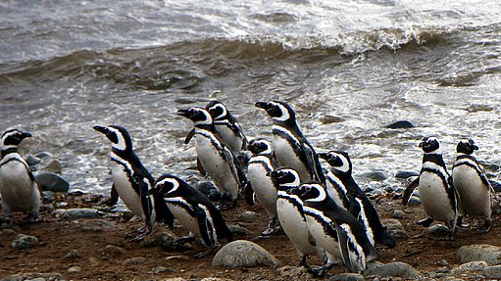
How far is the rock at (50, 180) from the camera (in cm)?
1764.1
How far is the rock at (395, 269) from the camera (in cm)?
1250.8
